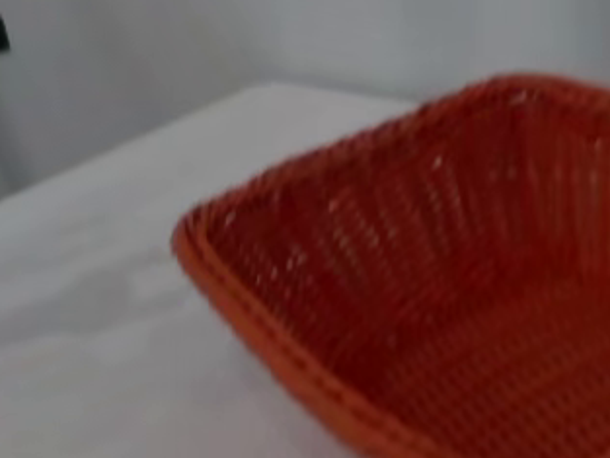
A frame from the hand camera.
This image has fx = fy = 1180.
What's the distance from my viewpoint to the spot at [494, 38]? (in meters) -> 0.782 m.
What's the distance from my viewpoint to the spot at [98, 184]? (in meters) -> 0.910 m.
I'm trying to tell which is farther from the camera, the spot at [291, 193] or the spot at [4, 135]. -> The spot at [4, 135].
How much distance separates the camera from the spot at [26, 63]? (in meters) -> 1.399 m.
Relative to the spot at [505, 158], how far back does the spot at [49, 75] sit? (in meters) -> 0.774 m.
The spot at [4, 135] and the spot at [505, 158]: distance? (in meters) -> 1.090 m.
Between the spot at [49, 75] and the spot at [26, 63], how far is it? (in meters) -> 0.049 m.
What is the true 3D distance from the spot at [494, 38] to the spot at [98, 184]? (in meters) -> 0.323 m.
